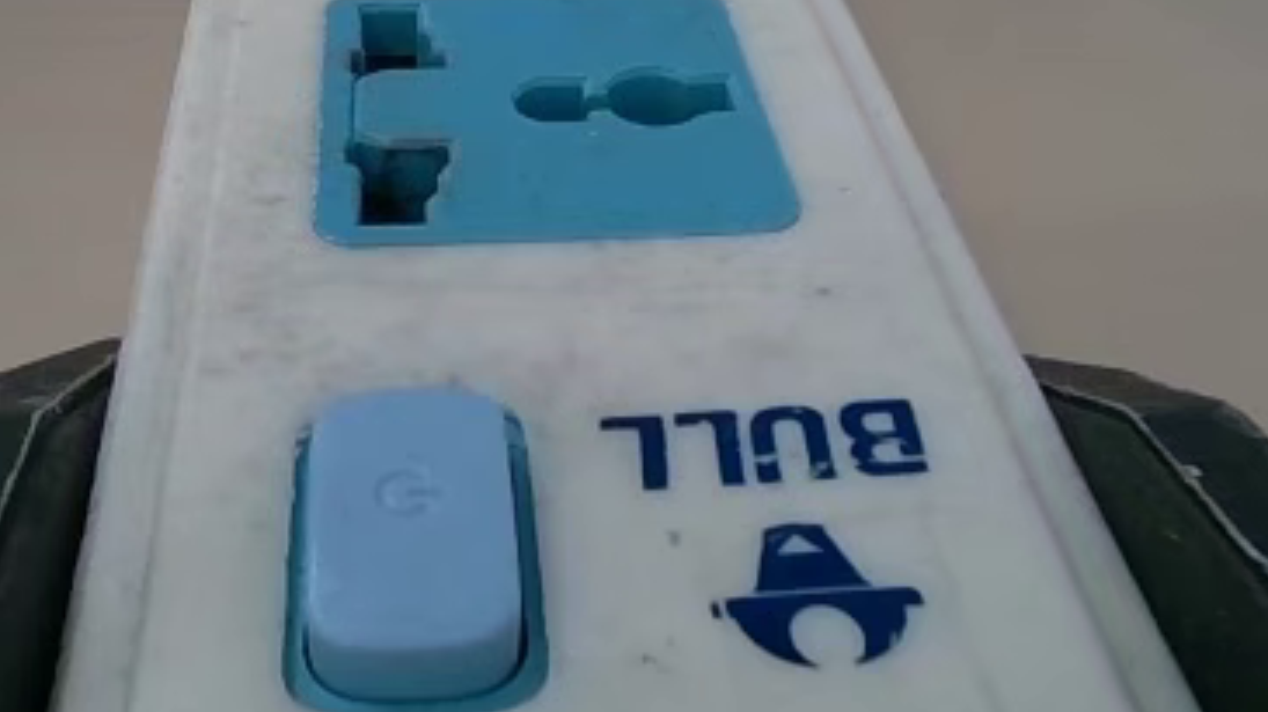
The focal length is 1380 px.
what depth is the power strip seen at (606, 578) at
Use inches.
2.7
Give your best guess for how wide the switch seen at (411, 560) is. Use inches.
0.4
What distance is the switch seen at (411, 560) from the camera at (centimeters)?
6.7
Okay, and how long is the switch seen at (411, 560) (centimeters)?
1.6
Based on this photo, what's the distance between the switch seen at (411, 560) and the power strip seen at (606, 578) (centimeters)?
1.0
